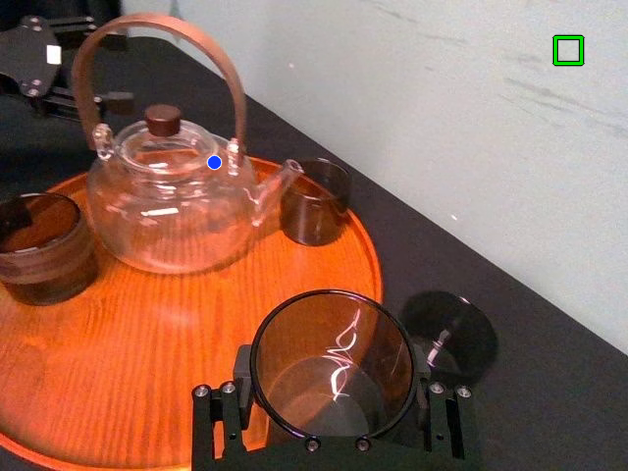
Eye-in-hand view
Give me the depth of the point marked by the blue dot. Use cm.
In camera coordinates, the point marked by the blue dot has a depth of 30.9 centimeters.
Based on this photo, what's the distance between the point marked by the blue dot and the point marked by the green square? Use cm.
As the crow flies, the point marked by the blue dot to the point marked by the green square is 28.5 centimeters.
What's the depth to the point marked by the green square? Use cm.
From where the picture was taken, the point marked by the green square is about 29.0 centimeters away.
